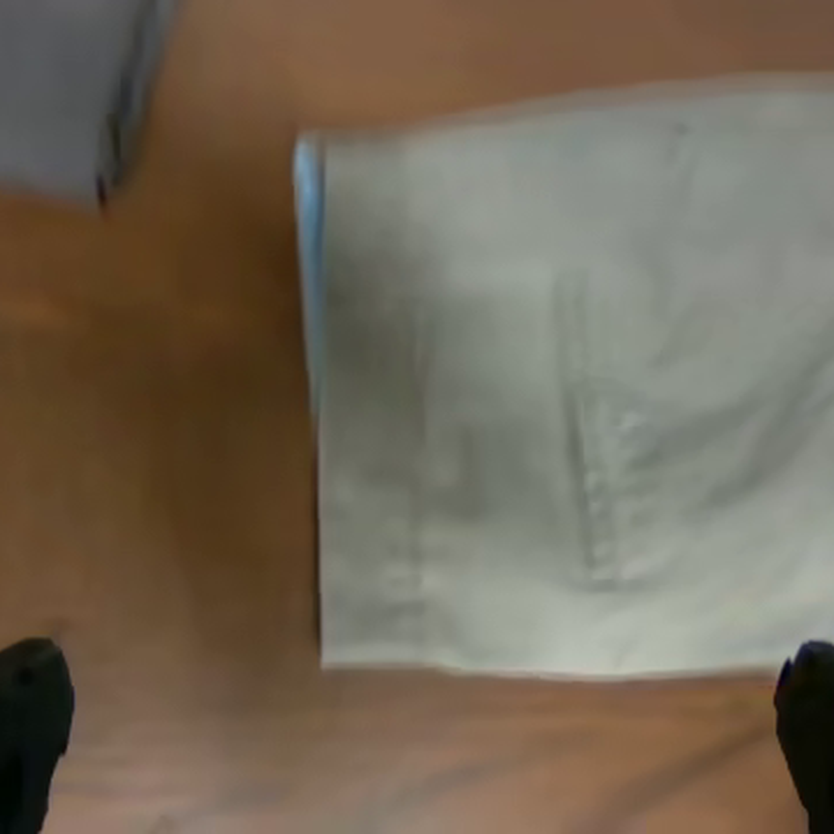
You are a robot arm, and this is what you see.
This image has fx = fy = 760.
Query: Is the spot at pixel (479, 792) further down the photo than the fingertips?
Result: Yes.
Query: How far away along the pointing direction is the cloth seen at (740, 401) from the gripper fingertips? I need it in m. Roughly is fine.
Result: Still 0.25 metres.
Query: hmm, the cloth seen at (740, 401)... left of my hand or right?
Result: That's right.
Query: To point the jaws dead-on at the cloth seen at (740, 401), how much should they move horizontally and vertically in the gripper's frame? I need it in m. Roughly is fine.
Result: It's 0.15 metres right and 0.08 metres down in the gripper's frame.
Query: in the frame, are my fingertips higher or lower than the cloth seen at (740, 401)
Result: The fingertips are lower in the frame.
